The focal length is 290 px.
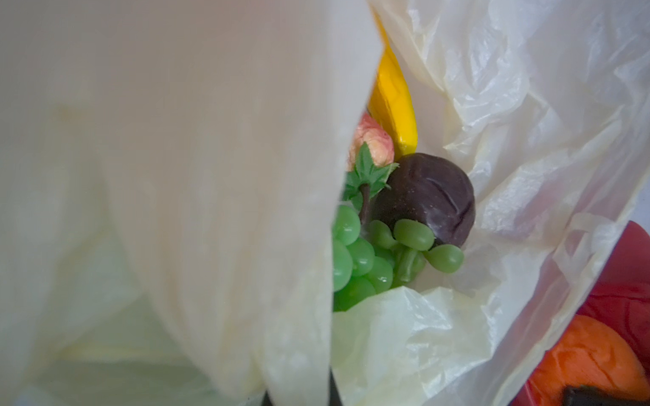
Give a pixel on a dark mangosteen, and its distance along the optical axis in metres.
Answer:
[425,201], 0.148 metres

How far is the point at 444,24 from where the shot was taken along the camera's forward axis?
143mm

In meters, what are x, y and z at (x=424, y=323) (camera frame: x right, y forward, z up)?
(0.033, 0.103, -0.037)

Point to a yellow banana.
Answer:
(392, 105)

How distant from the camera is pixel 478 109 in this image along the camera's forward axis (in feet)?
0.54

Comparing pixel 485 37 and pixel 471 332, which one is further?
pixel 485 37

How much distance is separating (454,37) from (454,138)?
2.01 inches

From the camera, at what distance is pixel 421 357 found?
101 millimetres

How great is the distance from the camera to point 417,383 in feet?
0.33

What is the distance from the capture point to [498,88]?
161 mm

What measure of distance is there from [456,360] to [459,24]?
0.14 m

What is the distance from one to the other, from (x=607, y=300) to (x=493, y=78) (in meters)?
0.19

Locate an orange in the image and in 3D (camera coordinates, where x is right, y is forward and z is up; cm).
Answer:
(584, 364), at (15.7, 19.7, -9.1)

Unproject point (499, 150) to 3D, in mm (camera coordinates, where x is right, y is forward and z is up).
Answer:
(101, 174, 30)

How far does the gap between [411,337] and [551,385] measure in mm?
160

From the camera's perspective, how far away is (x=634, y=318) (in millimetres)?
227

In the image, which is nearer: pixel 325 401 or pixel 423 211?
pixel 325 401

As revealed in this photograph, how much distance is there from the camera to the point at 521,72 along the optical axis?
0.16 meters

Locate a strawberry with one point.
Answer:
(372, 144)

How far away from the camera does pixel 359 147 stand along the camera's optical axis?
128 mm

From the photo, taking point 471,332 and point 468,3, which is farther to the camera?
point 468,3
